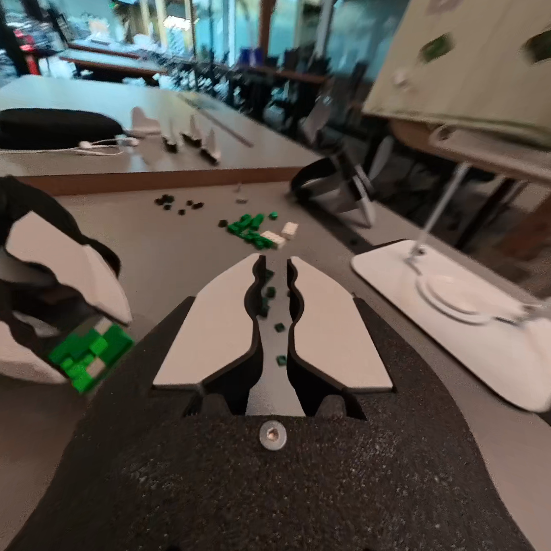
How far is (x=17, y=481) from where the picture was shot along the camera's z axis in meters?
0.13

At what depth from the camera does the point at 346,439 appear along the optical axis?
4.9 centimetres

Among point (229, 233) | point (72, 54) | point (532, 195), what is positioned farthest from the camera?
point (532, 195)

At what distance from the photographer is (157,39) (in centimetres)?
490.5

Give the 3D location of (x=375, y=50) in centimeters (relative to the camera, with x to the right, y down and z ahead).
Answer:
(164.8, -371.4, 380.9)

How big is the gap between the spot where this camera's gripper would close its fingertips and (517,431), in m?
0.24

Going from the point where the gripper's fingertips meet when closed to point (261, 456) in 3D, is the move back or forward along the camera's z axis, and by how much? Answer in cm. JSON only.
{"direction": "back", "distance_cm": 9.7}

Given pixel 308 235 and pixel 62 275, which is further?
pixel 308 235

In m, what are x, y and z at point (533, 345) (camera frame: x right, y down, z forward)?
(0.280, 0.076, 0.251)

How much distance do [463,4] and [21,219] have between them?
38.4 centimetres

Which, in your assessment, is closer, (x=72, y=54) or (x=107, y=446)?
(x=107, y=446)

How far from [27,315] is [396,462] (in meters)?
0.25

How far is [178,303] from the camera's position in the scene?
0.778 ft

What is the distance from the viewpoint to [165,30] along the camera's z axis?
4.91 metres

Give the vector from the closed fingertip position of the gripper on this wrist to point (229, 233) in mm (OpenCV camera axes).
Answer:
(-68, -53, 200)

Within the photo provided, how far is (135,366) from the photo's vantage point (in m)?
0.07

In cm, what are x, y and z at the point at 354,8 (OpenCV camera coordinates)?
(133.4, -450.9, 389.9)

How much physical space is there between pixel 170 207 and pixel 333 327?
0.37 meters

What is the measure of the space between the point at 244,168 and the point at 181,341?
0.47 meters

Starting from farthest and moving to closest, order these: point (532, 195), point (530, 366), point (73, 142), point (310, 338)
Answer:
point (532, 195) → point (73, 142) → point (530, 366) → point (310, 338)

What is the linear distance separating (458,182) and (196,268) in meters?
0.31

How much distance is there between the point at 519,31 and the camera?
175 millimetres

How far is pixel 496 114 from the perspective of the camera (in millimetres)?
185

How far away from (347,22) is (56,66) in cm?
452.7

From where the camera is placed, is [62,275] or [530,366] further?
[530,366]

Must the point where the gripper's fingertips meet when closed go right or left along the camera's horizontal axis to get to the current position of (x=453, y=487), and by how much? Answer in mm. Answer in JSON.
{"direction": "right", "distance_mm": 33}

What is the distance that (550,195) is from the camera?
1546 millimetres
